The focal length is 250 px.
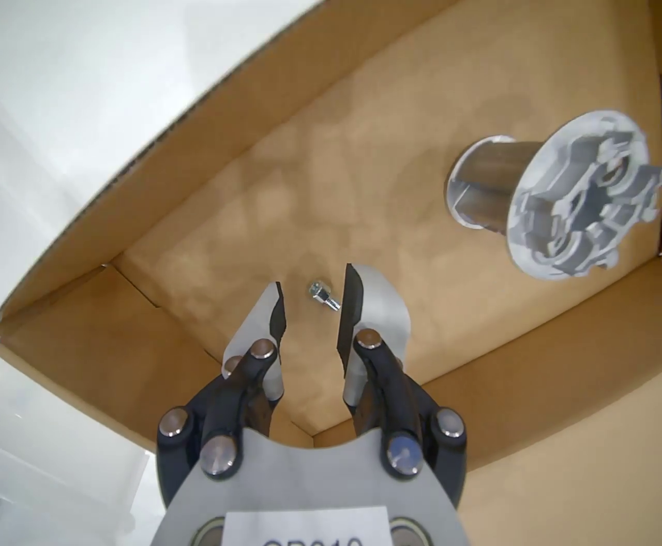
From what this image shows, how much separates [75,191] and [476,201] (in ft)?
0.657

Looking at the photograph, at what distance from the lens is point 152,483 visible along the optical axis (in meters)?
0.237

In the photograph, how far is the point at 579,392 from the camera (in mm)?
141

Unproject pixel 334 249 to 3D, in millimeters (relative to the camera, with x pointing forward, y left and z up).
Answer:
(145, -8, 12)

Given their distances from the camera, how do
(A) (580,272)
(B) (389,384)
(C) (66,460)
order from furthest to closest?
(C) (66,460) → (A) (580,272) → (B) (389,384)

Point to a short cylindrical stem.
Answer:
(570,206)

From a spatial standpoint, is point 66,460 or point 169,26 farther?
point 66,460

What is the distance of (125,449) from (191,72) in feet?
0.965

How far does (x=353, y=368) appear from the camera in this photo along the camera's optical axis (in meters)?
0.085

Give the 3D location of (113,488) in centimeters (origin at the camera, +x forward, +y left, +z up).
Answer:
(23.9, 21.2, -22.3)

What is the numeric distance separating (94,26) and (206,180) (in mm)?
77

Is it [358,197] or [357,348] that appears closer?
[357,348]

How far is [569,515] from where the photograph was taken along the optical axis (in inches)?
6.17

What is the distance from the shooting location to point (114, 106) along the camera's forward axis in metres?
0.107

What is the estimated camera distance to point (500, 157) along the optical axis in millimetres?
104

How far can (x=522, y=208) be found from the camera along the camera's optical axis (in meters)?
0.087

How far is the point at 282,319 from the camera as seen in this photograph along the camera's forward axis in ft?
0.369

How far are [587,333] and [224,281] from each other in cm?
24.9

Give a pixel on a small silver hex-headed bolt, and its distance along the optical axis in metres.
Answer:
[324,296], 0.146 metres
